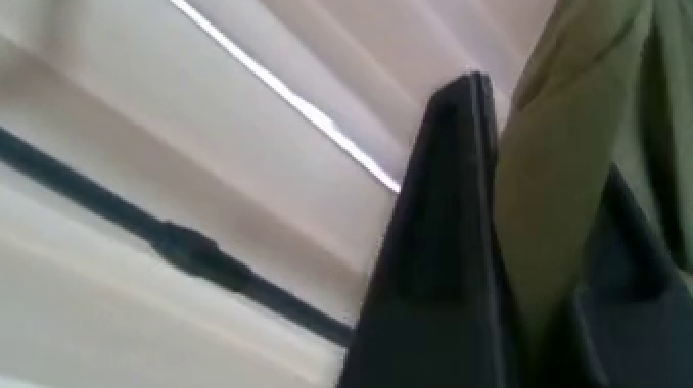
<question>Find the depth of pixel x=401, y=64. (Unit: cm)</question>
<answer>88.5 centimeters, roughly.</answer>
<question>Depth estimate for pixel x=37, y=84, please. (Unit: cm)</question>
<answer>Approximately 69.5 centimeters.</answer>
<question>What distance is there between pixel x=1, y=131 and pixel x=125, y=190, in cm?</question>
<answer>Close to 26.2 centimeters.</answer>
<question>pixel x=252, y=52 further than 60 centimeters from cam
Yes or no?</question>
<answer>yes</answer>
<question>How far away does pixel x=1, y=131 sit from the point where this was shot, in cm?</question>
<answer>51.8 centimeters or so.</answer>
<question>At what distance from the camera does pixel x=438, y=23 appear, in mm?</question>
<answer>Depth: 854 millimeters.</answer>
